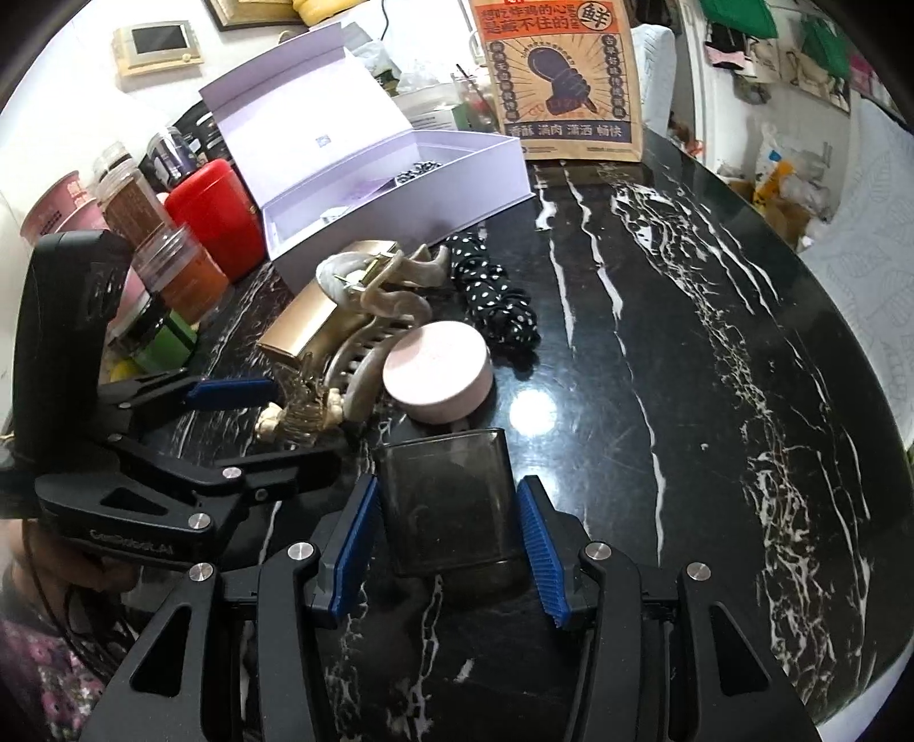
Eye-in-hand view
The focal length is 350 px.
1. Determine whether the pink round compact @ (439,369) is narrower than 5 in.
Yep
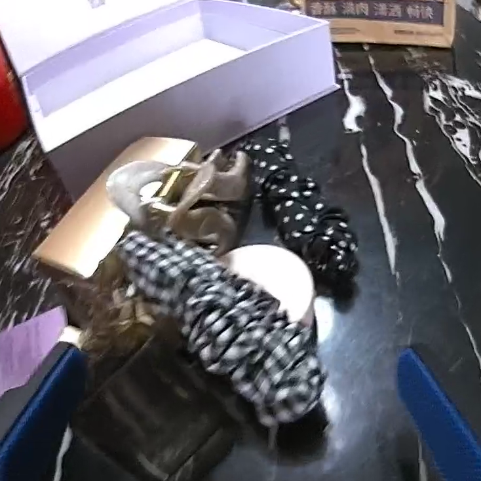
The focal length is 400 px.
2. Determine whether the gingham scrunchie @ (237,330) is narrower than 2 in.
Yep
